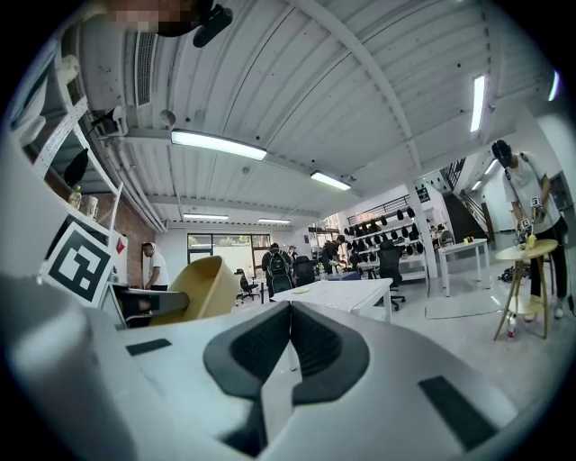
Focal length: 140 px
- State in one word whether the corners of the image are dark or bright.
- Dark
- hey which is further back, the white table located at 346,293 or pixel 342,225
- Comparing how far the white table located at 346,293 and pixel 342,225 are from the camera, the farther is pixel 342,225.
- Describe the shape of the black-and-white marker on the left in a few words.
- A flat square
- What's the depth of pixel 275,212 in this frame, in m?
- The camera is separated from pixel 275,212 by 4.45 m.
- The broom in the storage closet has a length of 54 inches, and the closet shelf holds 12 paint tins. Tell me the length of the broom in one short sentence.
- The broom is 54 inches long.
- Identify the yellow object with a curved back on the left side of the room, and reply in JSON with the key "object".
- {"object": "chair"}
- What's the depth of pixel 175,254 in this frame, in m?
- Measured from the camera, pixel 175,254 is 4.02 m away.
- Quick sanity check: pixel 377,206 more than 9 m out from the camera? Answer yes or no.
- no
